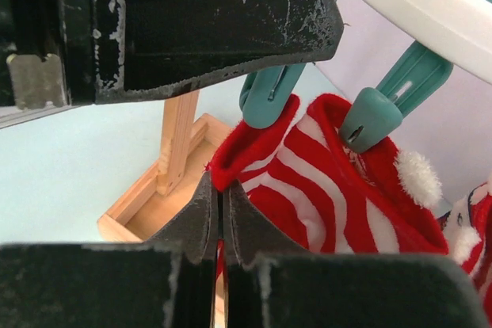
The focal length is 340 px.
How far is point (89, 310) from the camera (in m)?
0.030
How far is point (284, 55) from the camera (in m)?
0.101
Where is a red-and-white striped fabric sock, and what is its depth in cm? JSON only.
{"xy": [350, 200], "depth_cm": 13.5}
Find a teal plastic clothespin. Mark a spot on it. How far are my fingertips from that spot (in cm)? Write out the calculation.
Where the fingertips would meet: pixel (220, 180), depth ≈ 14.9 cm
Teal plastic clothespin: pixel (385, 103), depth ≈ 11.3 cm
Ahead = object depth - fingertip depth = 11.3 - 14.9 = -3.6 cm
Right of the fingertips ≈ 5.5 cm
Down from the fingertips ≈ -2.9 cm
Distance = √(ahead² + right² + down²) = √((-3.6)² + 5.5² + (-2.9)²) = 7.2 cm
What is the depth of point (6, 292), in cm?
3.1
